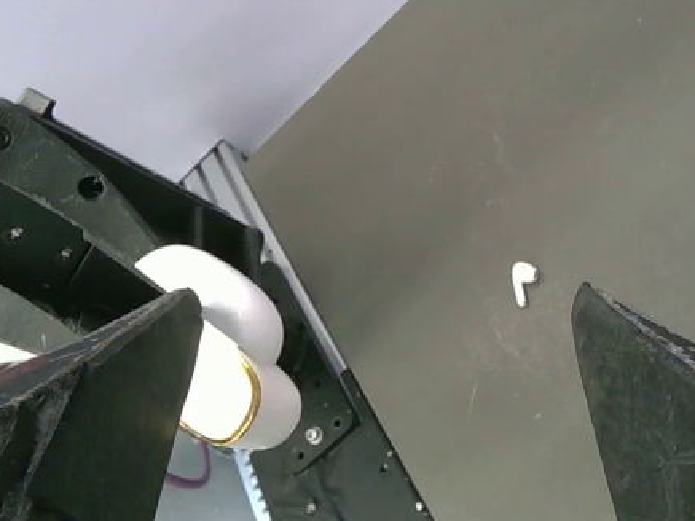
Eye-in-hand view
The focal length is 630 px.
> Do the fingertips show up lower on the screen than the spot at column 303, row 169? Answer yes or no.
Yes
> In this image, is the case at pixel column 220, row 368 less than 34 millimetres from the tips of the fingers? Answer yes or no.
No
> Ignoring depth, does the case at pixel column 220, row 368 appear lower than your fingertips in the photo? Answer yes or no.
Yes
